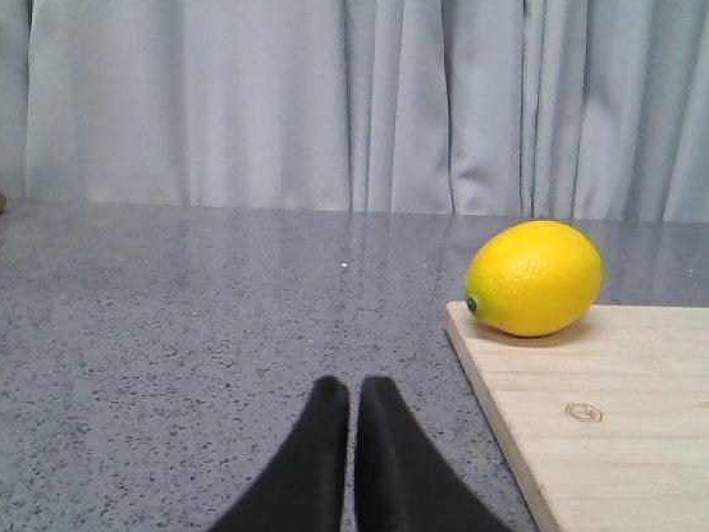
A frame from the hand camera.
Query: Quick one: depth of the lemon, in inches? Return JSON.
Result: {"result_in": 14}
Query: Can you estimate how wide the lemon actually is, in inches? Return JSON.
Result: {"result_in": 3}
